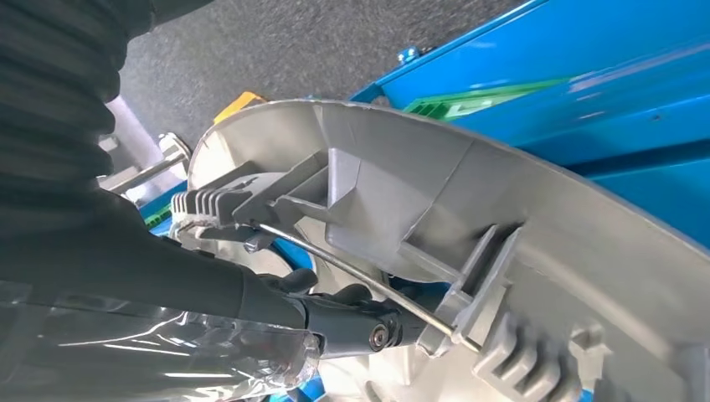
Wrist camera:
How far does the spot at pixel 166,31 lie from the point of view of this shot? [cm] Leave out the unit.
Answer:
131.7
